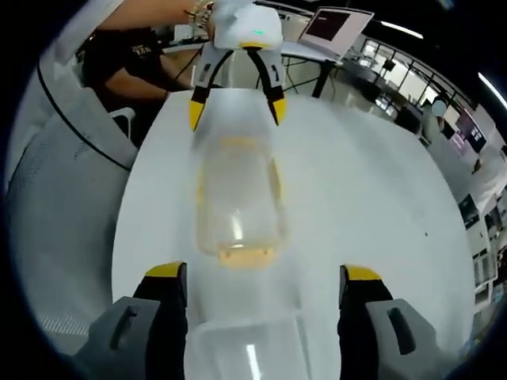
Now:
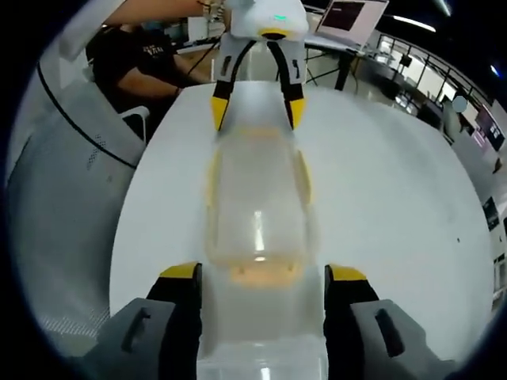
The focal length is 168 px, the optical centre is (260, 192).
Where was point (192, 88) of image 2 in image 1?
[180, 93]
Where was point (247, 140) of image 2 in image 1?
[230, 146]
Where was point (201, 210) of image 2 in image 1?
[192, 208]
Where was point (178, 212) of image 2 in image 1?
[172, 210]
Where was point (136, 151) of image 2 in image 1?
[129, 154]
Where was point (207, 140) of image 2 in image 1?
[194, 146]
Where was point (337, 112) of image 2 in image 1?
[312, 119]
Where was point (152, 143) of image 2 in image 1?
[144, 147]
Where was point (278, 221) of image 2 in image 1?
[256, 216]
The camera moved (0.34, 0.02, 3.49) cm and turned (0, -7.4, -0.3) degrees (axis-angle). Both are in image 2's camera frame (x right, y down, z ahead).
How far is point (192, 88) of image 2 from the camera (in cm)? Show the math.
In image 1: (180, 93)
Lens distortion: too large to triangulate
Depth by eye ≈ 35.3 cm
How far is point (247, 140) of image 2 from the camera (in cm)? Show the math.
In image 1: (230, 146)
Lens distortion: small
Corrected for the turn = (230, 146) rotated by (0, 7.4, 0.3) degrees = (252, 147)
Shift in y = 147 - 140 = 7 px, too small to triangulate
Depth by eye ≈ 23.2 cm
